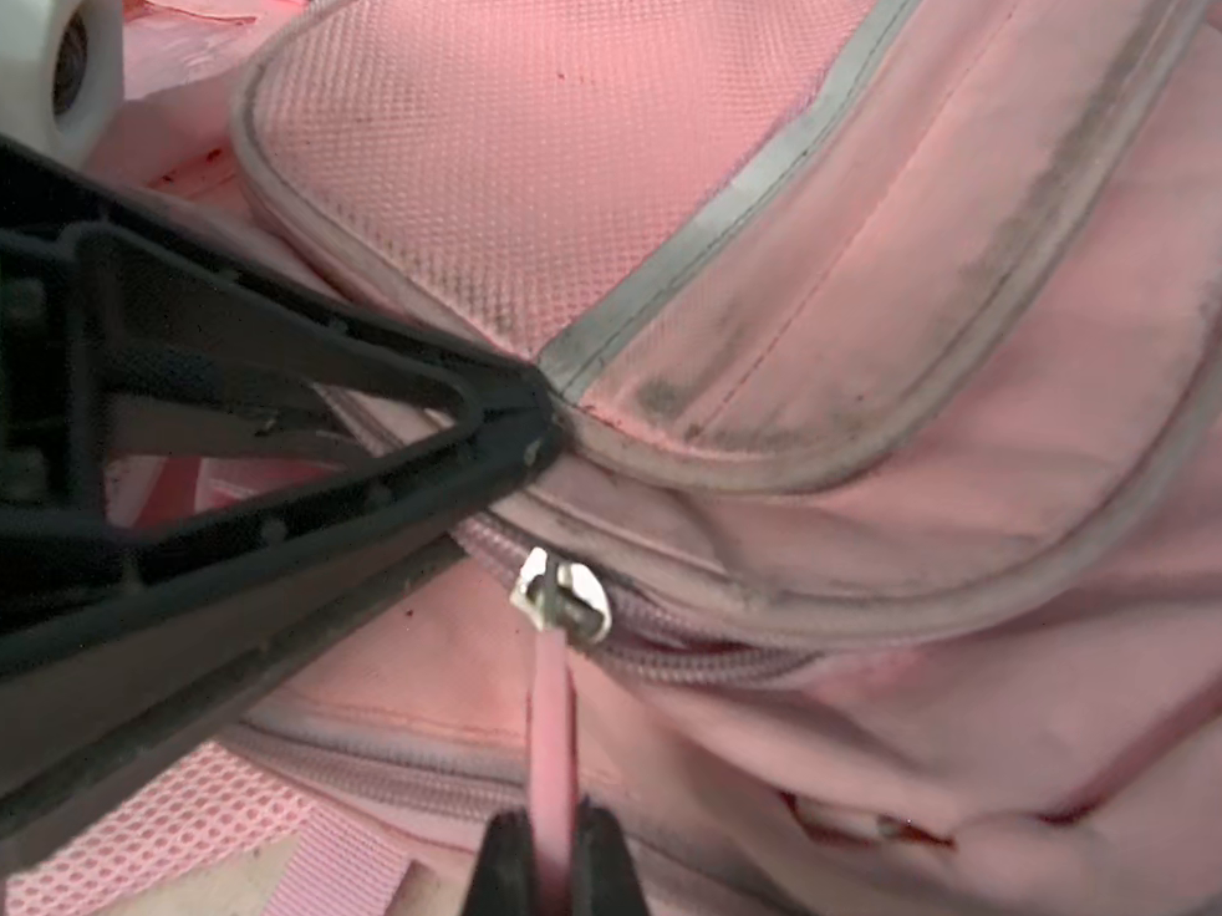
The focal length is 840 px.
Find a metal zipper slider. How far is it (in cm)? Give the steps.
Position in the image: (560, 595)
Endpoints: (518, 576), (611, 619)
Size in the image = sqrt((611 - 518)^2 + (619 - 576)^2) = 102 px
Physical size ≈ 1.5 cm
Distance from the camera = focal length * physical size / size in the image = 840 * 1.5 / 102 = 12.4 cm
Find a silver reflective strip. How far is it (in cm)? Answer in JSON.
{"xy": [576, 356], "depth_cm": 13.3}
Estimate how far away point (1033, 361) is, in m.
0.157
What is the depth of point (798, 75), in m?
0.170
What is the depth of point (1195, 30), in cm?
19.3
